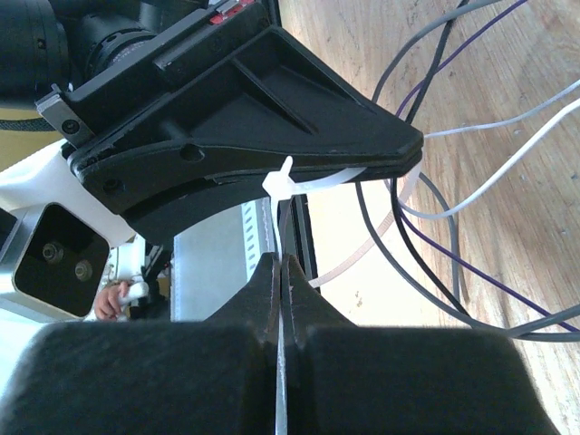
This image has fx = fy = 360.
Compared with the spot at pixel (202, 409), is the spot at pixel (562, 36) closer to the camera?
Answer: no
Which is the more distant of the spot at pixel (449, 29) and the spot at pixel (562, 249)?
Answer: the spot at pixel (449, 29)
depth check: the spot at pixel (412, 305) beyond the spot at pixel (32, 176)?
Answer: yes
